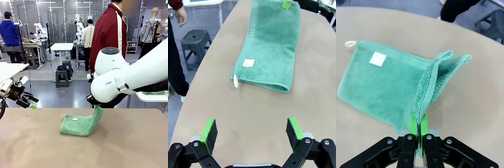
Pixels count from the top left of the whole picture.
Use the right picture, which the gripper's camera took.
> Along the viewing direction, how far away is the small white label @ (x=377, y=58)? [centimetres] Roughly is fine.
It's 30 cm away.
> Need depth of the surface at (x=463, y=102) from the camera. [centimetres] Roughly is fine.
Somewhere near 31 cm.
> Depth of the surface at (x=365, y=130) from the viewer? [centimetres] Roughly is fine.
It's 30 cm away.
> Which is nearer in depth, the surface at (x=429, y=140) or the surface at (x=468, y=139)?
Looks like the surface at (x=429, y=140).
